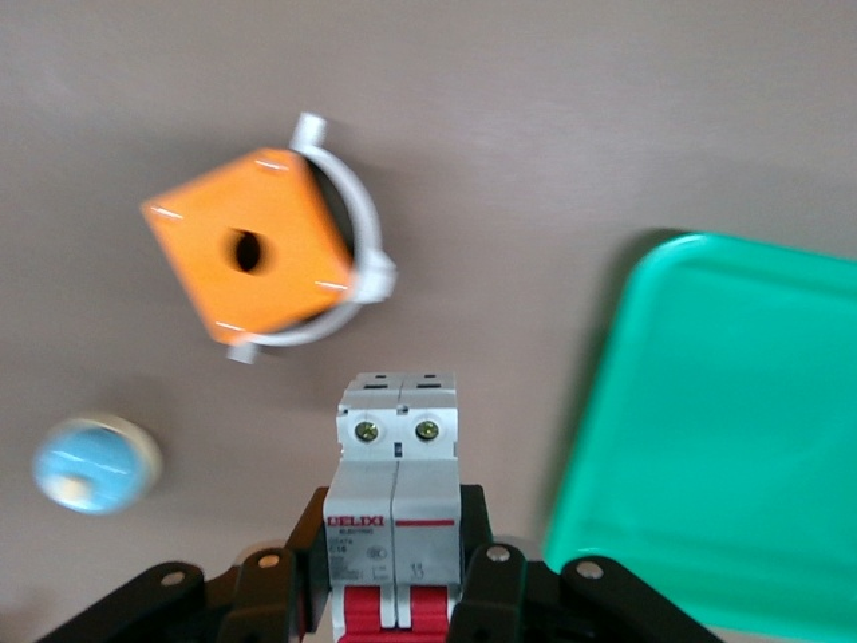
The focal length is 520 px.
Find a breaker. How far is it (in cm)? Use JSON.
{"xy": [394, 498], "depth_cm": 13.9}
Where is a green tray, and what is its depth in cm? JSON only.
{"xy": [713, 472], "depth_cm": 35.8}
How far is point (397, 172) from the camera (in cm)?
30.3
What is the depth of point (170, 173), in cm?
30.4
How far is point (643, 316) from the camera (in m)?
0.305
